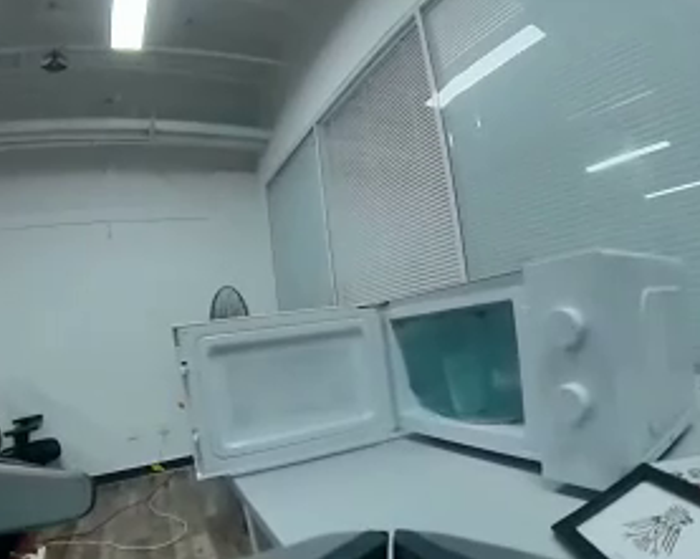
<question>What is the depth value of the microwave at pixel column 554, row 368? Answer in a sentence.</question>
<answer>From where the picture was taken, the microwave at pixel column 554, row 368 is about 1.1 ft away.</answer>
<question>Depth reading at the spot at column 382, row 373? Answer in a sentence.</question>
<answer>The camera sees the spot at column 382, row 373 at a depth of 2.2 ft.</answer>
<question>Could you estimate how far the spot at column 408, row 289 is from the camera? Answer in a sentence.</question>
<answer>The estimated depth of the spot at column 408, row 289 from the camera is 5.7 ft.</answer>
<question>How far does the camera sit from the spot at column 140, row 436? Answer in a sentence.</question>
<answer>The camera sees the spot at column 140, row 436 at a depth of 9.0 ft.</answer>
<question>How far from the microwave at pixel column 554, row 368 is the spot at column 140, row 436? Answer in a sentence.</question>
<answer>The segment joining the spot at column 140, row 436 and the microwave at pixel column 554, row 368 has a length of 10.8 ft.</answer>
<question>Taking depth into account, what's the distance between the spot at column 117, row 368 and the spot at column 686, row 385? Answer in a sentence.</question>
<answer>Going straight from the spot at column 117, row 368 to the spot at column 686, row 385 covers 11.2 ft.</answer>
